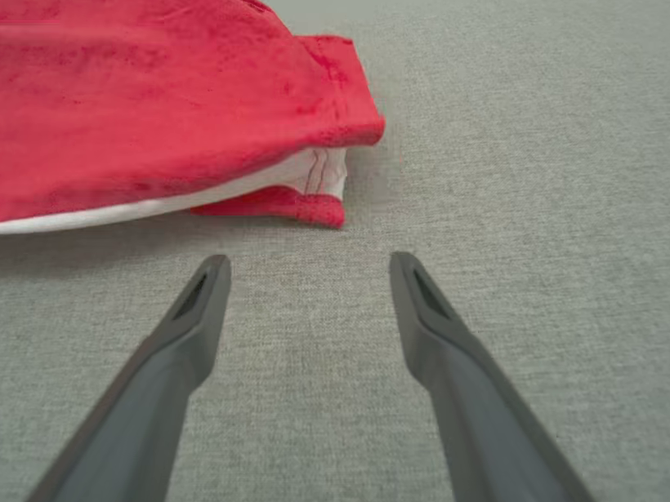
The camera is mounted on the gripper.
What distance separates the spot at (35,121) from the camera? About 15.4 centimeters
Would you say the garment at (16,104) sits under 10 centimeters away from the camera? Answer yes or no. No
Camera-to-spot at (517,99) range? About 21.7 centimeters
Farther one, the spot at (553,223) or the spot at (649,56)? The spot at (649,56)
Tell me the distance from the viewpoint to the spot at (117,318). About 14.8 centimeters
